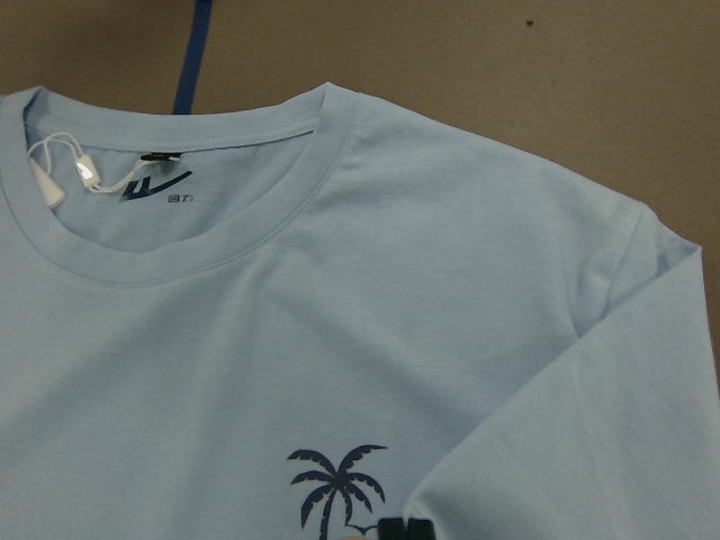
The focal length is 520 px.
Question: From this vantage point, how far off is the point at (x=599, y=253) in centimeters? Roughly is fine.
Answer: roughly 24 cm

Question: Report the depth value at the point at (x=104, y=428). Report lengths in centimeters. Roughly is fine.
Answer: roughly 22 cm

Question: Verify: the point at (x=407, y=95) has smaller depth from the camera than the point at (x=285, y=335). Yes or no?
Answer: no

Question: dist the point at (x=599, y=253) to the point at (x=245, y=261) in centimeters? Roughly is fine.
Answer: roughly 16 cm

Question: From where this photo was taken, how far away is the point at (x=245, y=261) in centimeters? Roughly is fine.
Answer: roughly 25 cm

Question: Estimate depth: the point at (x=36, y=410). Report lengths in centimeters. Roughly is fine.
Answer: roughly 23 cm

Question: Where along the depth axis is the point at (x=639, y=201), counting from the camera in centimeters? Roughly is fine.
Answer: roughly 25 cm

